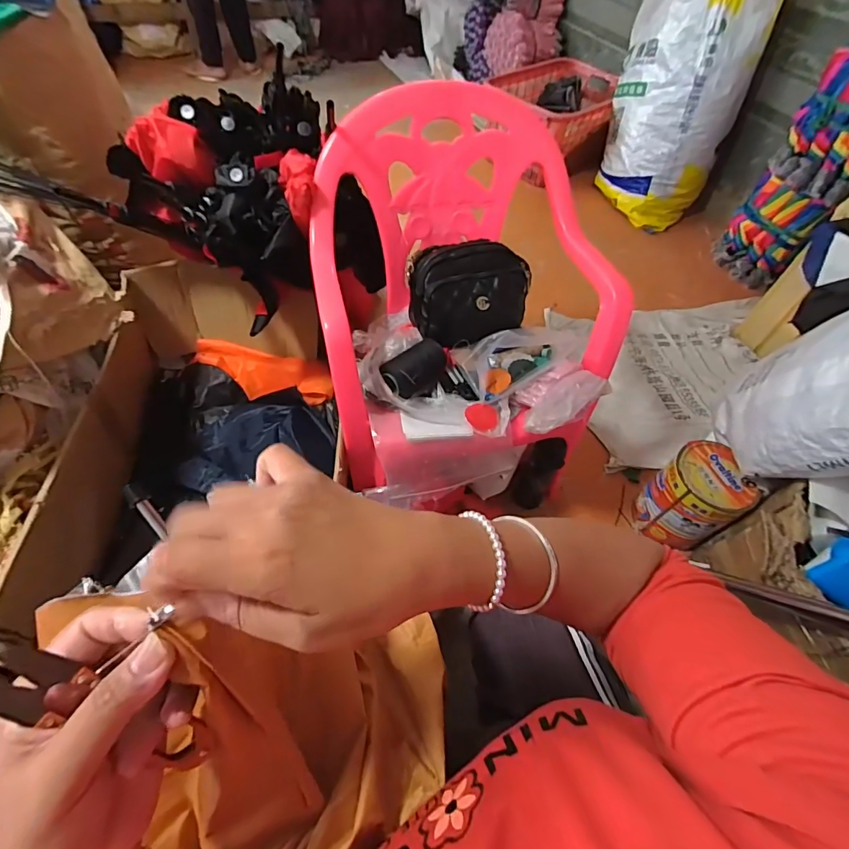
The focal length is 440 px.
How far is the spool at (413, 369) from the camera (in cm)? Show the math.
Edges: (389, 388), (446, 353)
Actual size ≈ 11.3 cm
Apparent size = √((446 - 389)² + (388 - 353)²) = 67 px
Depth = focal length × actual size / apparent size = 440 × 11.3 / 67 = 74.2 cm
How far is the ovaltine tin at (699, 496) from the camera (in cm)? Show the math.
Edges: (638, 530), (733, 454)
Actual size ≈ 25.5 cm
Apparent size = √((733 - 638)² + (530 - 454)²) = 122 px
Depth = focal length × actual size / apparent size = 440 × 25.5 / 122 = 92.0 cm
